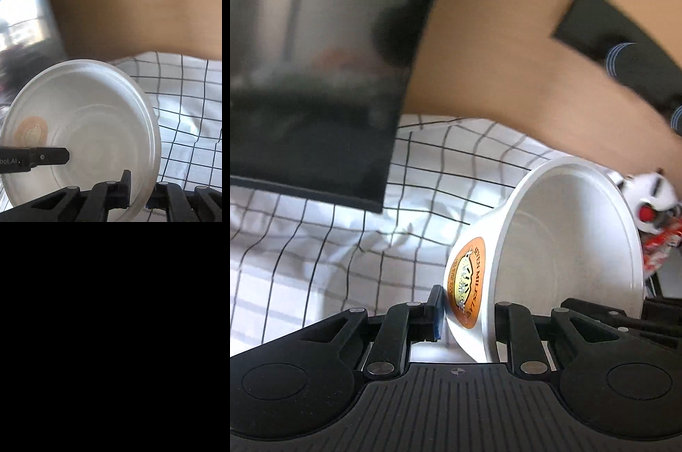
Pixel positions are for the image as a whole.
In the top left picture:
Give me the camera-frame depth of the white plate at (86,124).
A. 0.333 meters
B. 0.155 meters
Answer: B
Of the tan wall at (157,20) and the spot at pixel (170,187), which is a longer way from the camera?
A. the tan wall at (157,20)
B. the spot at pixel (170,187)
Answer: A
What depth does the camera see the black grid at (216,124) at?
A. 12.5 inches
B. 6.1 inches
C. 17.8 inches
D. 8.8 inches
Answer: A
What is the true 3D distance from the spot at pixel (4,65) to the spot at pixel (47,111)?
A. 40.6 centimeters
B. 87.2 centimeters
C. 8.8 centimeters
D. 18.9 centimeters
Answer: A
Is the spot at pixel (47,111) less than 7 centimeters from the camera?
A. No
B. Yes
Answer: A
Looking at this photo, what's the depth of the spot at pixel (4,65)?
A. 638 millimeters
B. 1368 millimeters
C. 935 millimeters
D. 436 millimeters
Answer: D
